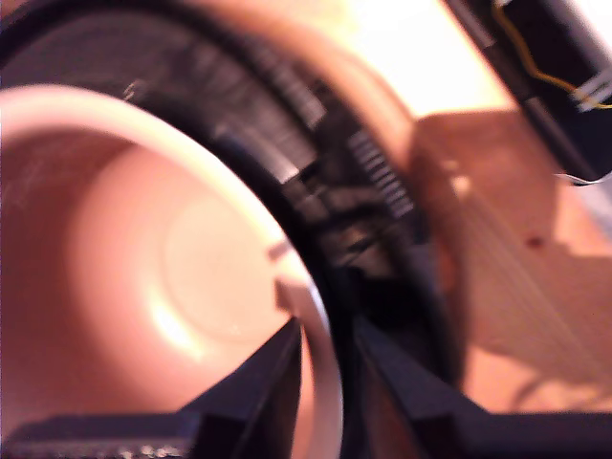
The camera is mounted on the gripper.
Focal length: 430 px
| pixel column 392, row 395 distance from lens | 0.086 metres |
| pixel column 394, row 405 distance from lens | 0.084 metres |
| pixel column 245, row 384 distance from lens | 0.091 metres |
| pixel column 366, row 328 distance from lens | 0.119 metres |
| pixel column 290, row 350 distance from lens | 0.107 metres |
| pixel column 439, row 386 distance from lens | 0.087 metres |
